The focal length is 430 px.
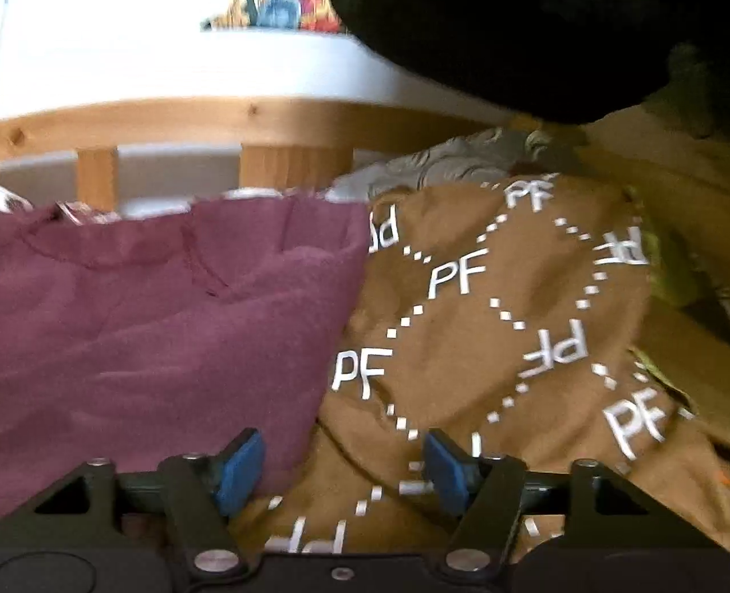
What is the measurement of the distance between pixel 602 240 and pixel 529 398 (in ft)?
0.332

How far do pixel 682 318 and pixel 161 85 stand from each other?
546 millimetres

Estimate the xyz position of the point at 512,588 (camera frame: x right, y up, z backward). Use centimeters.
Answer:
(2.1, -3.8, -4.5)

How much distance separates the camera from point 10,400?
16.2cm

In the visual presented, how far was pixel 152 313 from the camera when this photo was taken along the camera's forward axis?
0.222m

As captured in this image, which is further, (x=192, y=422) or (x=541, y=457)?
(x=192, y=422)

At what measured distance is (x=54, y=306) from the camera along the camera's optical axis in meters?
0.224

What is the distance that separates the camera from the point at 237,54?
16.93 inches

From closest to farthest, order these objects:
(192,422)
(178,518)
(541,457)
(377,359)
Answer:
(178,518), (541,457), (192,422), (377,359)

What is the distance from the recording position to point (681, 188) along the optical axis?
0.957 feet

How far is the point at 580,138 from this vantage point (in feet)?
1.424

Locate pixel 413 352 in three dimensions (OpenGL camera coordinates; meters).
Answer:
(0.022, -0.025, -0.193)

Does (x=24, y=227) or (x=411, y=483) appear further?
(x=24, y=227)

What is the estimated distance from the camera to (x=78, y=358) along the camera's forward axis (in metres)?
0.187

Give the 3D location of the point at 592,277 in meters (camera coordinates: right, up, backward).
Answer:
(0.112, 0.011, -0.190)

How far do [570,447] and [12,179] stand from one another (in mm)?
583

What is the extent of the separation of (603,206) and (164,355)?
253 mm

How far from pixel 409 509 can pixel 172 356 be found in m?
0.129

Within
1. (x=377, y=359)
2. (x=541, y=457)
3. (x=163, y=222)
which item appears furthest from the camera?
(x=163, y=222)

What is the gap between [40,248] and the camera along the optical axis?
0.936 feet

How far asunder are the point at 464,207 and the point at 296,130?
0.245 metres

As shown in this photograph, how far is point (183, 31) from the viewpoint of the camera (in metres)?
0.405
